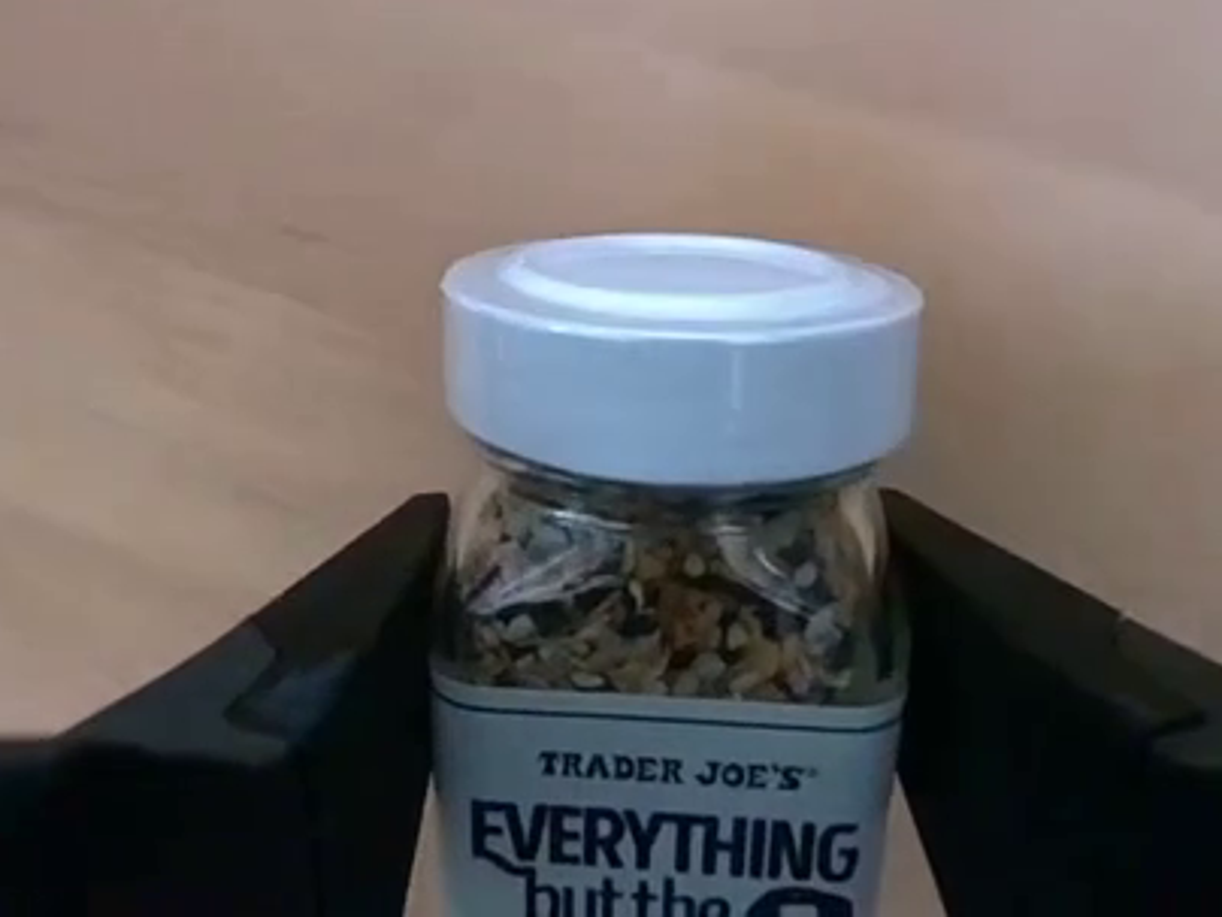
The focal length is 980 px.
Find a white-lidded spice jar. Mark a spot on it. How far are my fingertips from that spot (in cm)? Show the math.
Where the fingertips would meet: at (672, 542), depth: about 10.9 cm
White-lidded spice jar: at (669, 649), depth: about 7.9 cm
Ahead = object depth - fingertip depth = 7.9 - 10.9 = -3.0 cm
Right of the fingertips: about -0.3 cm
Down from the fingertips: about 0.4 cm
Straight-line distance = sqrt(ahead^2 + right^2 + down^2) = sqrt((-3.0)^2 + (-0.3)^2 + 0.4^2) = 3.0 cm
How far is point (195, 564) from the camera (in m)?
0.16
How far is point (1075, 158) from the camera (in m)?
0.12
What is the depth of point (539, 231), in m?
0.14
